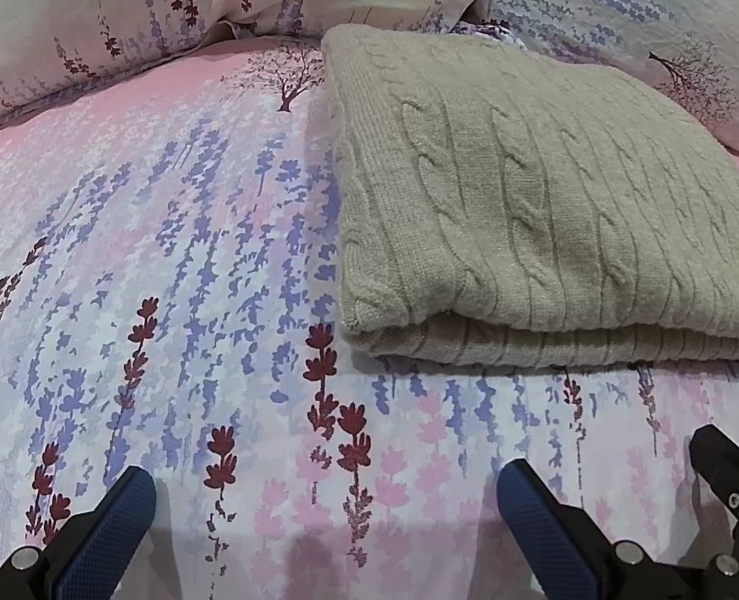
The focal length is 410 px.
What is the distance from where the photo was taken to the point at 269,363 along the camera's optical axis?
13.1 cm

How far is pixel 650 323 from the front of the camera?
0.124m

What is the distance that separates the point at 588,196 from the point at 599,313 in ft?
0.129

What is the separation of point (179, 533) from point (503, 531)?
0.099 metres

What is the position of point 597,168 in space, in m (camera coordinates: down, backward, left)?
(-0.051, -0.132, -0.085)

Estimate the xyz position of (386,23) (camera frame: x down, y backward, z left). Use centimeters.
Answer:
(-20.8, -25.6, -1.8)

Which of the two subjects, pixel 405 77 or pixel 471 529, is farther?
pixel 405 77

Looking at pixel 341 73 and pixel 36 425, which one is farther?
pixel 341 73

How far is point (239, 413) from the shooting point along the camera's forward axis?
12.1 cm

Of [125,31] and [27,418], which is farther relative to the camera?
[125,31]

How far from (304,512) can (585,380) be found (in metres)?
0.109

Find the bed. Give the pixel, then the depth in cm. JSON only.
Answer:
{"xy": [129, 293], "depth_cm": 14.3}

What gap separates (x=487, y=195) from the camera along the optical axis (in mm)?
123

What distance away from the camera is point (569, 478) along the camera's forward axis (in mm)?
116

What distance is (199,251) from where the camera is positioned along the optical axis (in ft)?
0.509

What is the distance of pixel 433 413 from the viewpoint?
126 millimetres

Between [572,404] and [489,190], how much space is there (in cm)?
7.8

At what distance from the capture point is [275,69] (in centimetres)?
23.9

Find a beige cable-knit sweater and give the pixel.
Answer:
(561, 211)
